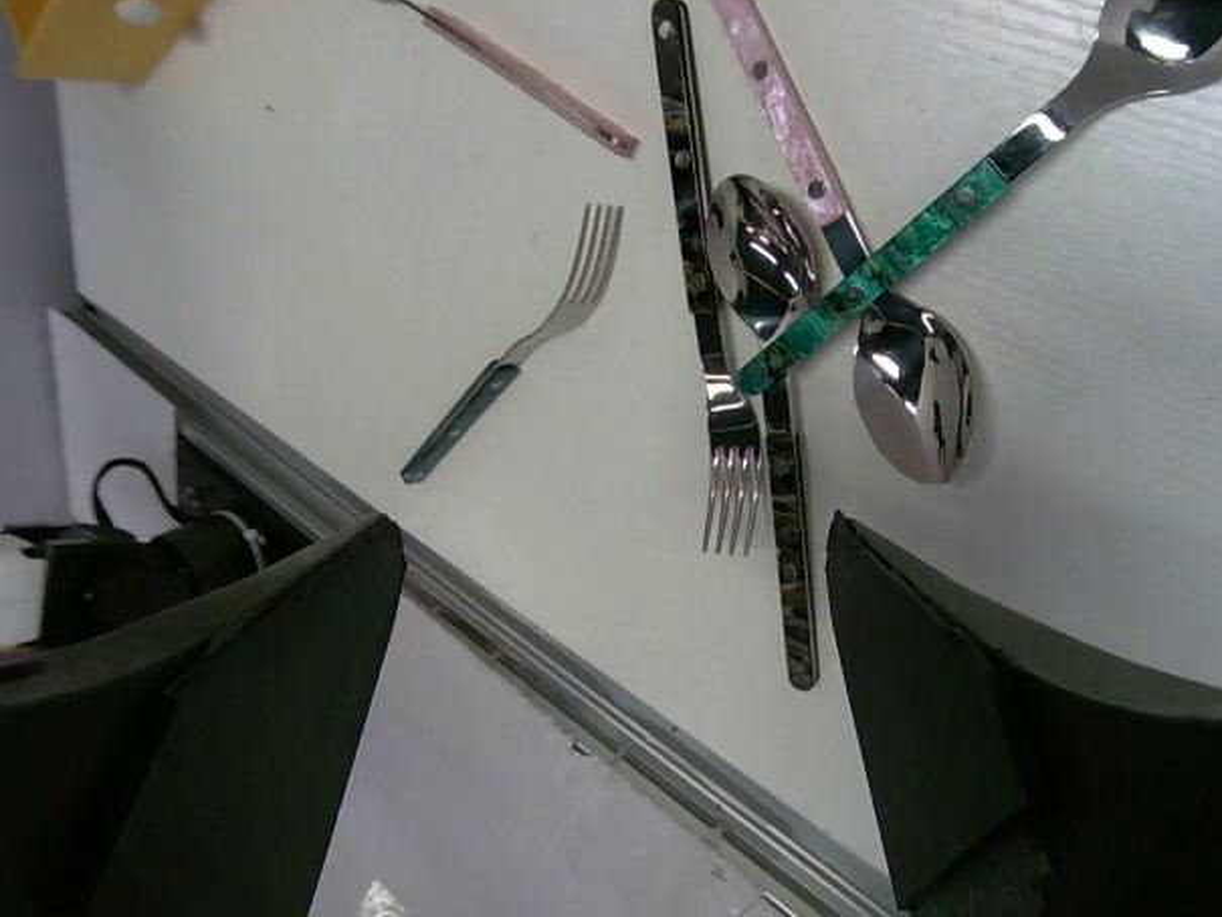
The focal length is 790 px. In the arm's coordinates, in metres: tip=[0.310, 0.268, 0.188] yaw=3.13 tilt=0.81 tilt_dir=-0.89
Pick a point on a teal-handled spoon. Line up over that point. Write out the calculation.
Teal-handled spoon: at (1192, 13)
Going straight down, the gripper lands at: (877, 387)
Gap right in the image ≈ 0.072 m
Gap up in the image ≈ 0.108 m
Image right, in the arm's axes = (cos(yaw), sin(yaw)) = (cos(3.13), sin(3.13)) = (-1.000, 0.012)
Image up, in the arm's axes = (-sin(yaw), cos(yaw)) = (-0.012, -1.000)
Move = gap right × image right + gap up × image up = 0.072 × (-1.000, 0.012) + 0.108 × (-0.012, -1.000) = (-0.073, -0.107) m
New position = tip + move = (0.310, 0.268) + (-0.073, -0.107) = (0.237, 0.161) m
Distance to move = √((-0.073)² + (-0.107)²) = 0.130 m
Lined up to begin with (within 0.02 m)? 0.130 ≥ 0.02, so no
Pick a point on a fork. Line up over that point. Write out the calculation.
Fork: at (598, 235)
Going straight down, the gripper lands at: (877, 387)
Gap right in the image ≈ -0.132 m
Gap up in the image ≈ 0.045 m
Image right, in the arm's axes = (cos(yaw), sin(yaw)) = (cos(3.13), sin(3.13)) = (-1.000, 0.012)
Image up, in the arm's axes = (-sin(yaw), cos(yaw)) = (-0.012, -1.000)
Move = gap right × image right + gap up × image up = -0.132 × (-1.000, 0.012) + 0.045 × (-0.012, -1.000) = (0.131, -0.047) m
New position = tip + move = (0.310, 0.268) + (0.131, -0.047) = (0.441, 0.221) m
Distance to move = √(0.131² + (-0.047)²) = 0.139 m
Lined up to begin with (within 0.02 m)? 0.139 ≥ 0.02, so no
